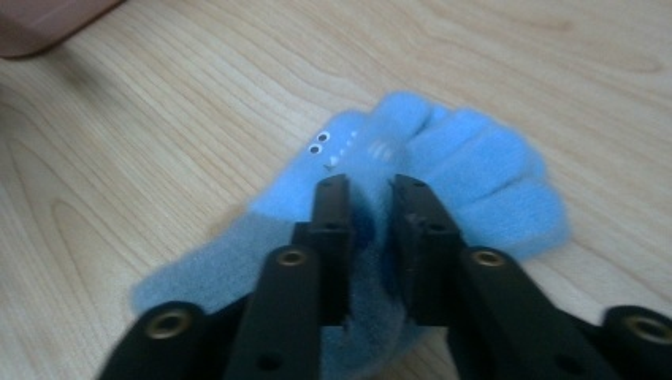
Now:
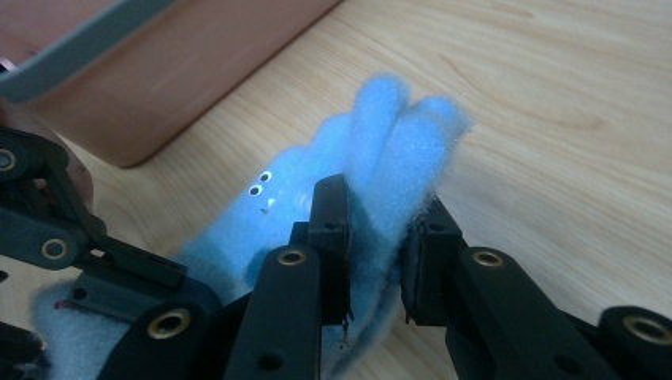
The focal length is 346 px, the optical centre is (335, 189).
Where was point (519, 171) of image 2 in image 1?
[493, 67]
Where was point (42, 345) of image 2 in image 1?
moved
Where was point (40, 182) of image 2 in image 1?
moved
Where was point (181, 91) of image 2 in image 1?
out of view
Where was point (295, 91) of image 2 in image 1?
out of view
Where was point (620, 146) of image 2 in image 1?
[586, 46]
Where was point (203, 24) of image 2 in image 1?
out of view
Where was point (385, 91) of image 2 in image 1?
moved
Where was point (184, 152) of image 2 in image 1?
[102, 45]
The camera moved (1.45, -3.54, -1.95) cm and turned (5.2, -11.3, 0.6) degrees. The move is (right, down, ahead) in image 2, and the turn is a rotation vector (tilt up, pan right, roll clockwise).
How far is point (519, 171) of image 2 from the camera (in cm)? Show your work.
Same point in image 1: (493, 67)
Lens distortion: small
Without the rotation = (493, 67) rotated by (-5.2, 11.3, -0.6) degrees = (577, 87)
Disparity in y = 87 - 171 = -84 px
Pixels from centre = 87 - 189 = -102 px
Depth = (focal length × move down - pixels from centre × move ahead) / disparity = (346 × (-3.54) - (-102) × (-1.95)) / (-84) = (-1224.84 - 198.9) / (-84) = -1423.74 / (-84) = 16.9 cm
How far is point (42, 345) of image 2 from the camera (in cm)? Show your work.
Same point in image 1: it moved, so can't triangulate
Estimated depth ≈ 8.6 cm
